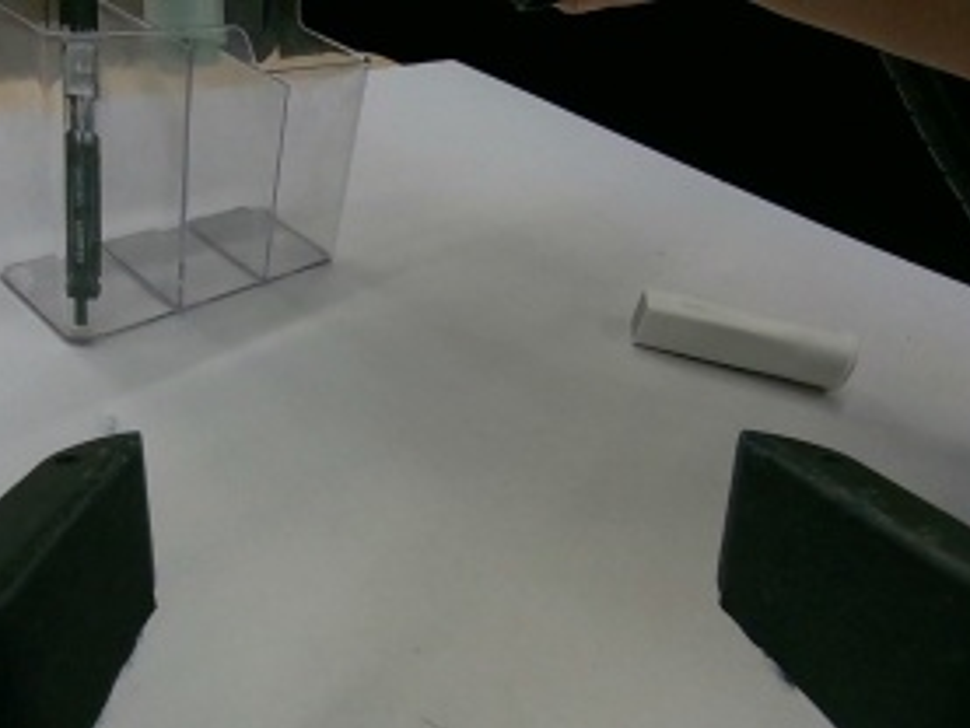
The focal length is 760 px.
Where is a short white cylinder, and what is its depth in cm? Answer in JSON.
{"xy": [744, 341], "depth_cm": 31.8}
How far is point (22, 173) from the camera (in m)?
0.24
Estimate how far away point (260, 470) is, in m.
0.23
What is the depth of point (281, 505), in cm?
22.3
